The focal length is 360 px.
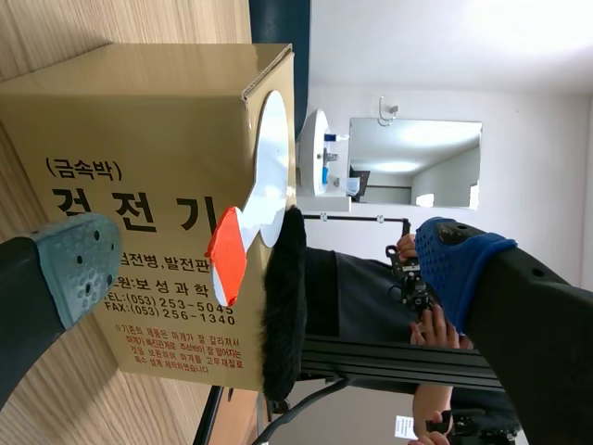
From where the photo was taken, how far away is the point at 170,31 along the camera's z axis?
268mm

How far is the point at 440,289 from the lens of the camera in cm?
10.0

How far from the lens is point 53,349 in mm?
171

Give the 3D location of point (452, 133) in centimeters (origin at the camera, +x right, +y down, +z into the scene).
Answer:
(107.5, -61.7, 257.7)

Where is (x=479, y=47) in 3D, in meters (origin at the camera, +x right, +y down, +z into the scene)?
(0.954, -0.928, 1.927)

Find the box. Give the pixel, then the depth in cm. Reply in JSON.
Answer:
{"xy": [139, 185], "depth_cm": 14.2}

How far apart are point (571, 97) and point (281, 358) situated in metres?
2.945

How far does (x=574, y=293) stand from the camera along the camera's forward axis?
0.064m

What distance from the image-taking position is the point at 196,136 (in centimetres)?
12.8

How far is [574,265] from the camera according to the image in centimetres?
236.9

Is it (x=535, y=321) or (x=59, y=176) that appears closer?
(x=535, y=321)

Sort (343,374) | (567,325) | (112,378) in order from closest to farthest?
1. (567,325)
2. (112,378)
3. (343,374)

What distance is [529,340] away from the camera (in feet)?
0.235

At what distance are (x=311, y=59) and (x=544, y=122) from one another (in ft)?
5.248

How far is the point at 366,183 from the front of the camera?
9.578ft

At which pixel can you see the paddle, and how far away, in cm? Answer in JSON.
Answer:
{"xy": [269, 167], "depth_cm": 15.0}

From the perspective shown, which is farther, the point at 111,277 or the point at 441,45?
the point at 441,45

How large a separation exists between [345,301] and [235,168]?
0.878 metres

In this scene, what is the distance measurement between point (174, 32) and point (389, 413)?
2.832 metres
